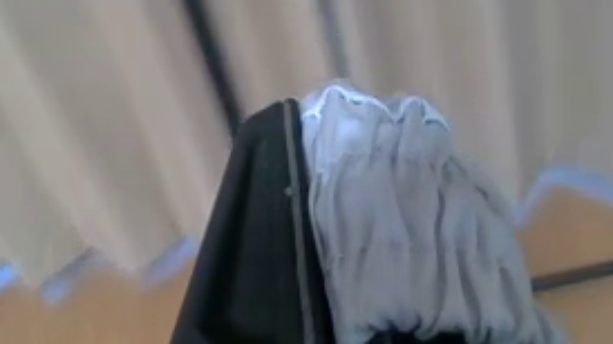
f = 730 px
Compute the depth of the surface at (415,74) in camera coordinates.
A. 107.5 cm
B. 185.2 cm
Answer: A
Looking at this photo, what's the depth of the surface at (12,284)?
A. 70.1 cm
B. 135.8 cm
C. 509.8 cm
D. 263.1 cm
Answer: B
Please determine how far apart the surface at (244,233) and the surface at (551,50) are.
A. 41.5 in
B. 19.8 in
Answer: A
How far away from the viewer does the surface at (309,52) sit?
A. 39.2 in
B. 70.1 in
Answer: A
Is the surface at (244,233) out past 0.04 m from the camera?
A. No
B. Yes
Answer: B
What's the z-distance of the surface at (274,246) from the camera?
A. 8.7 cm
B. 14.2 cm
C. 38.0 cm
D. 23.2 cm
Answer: A
